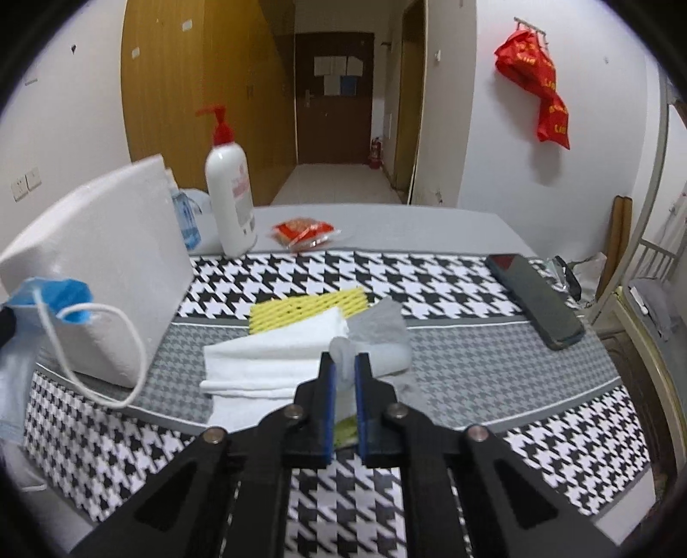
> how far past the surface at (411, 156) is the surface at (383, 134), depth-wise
~0.67 metres
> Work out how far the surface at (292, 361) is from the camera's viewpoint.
~0.18 metres
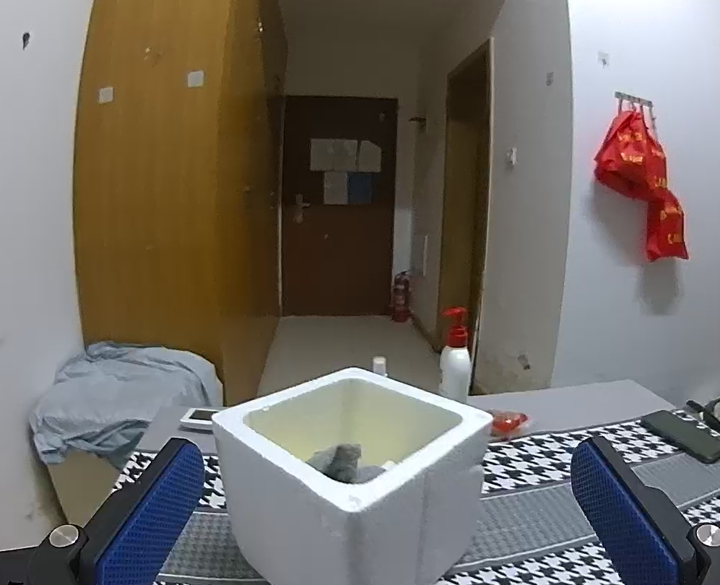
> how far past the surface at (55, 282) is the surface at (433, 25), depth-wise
~1.82 metres
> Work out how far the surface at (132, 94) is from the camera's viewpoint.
~1.35 metres
